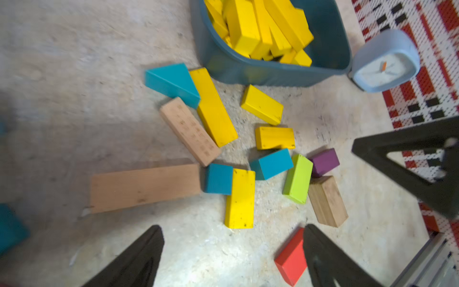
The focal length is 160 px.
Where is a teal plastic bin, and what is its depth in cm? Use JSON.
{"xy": [230, 68], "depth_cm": 17.9}
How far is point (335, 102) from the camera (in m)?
0.325
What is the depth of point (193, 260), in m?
0.164
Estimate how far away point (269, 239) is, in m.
0.204
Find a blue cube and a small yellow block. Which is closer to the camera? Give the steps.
Blue cube: pixel (219, 180), depth ≈ 17.6 cm
Small yellow block: pixel (260, 105), depth ≈ 22.1 cm
Depths: 17.6 < 22.1
Answer: blue cube
